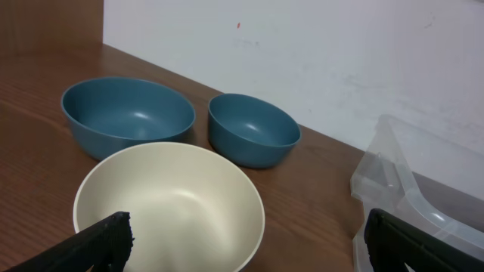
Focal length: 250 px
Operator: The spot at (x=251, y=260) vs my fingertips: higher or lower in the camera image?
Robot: Lower.
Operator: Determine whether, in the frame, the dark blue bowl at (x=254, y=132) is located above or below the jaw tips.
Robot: Above.
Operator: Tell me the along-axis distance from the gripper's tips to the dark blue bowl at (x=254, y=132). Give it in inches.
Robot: Around 15.1 inches.
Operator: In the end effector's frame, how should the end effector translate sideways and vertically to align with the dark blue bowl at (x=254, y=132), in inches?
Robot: Right: 0.9 inches, down: 5.5 inches.
